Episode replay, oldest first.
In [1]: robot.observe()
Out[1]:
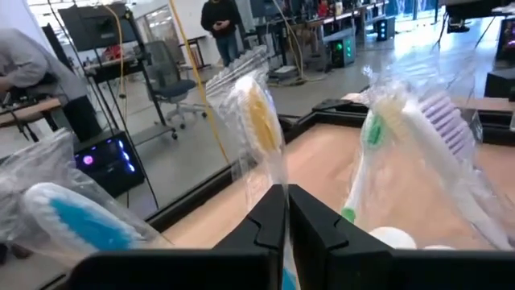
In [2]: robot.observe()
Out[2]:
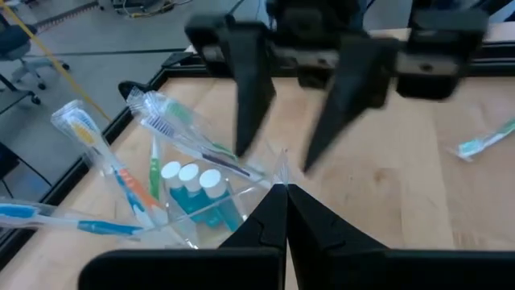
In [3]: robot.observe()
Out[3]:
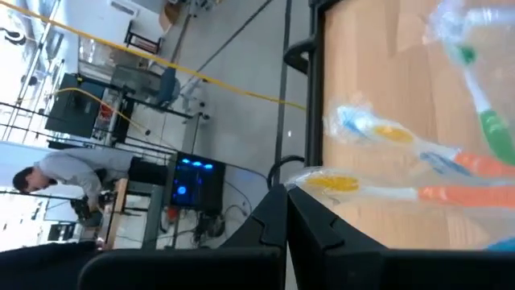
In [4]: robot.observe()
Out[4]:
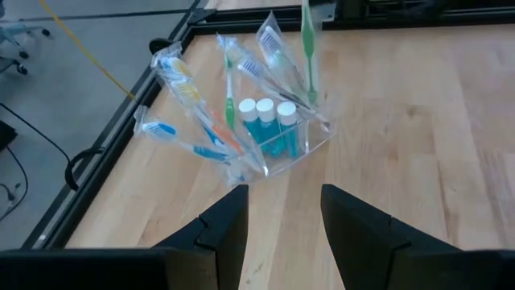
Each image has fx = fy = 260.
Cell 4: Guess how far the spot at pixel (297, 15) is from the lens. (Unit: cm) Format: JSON {"value_cm": 57.5}
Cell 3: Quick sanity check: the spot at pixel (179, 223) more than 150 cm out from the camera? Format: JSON {"value": true}
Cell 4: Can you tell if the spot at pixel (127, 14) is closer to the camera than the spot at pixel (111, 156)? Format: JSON {"value": false}
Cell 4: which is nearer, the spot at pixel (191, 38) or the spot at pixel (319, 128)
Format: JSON {"value": "spot at pixel (319, 128)"}
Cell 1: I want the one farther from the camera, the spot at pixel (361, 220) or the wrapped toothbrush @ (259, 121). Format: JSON {"value": "spot at pixel (361, 220)"}
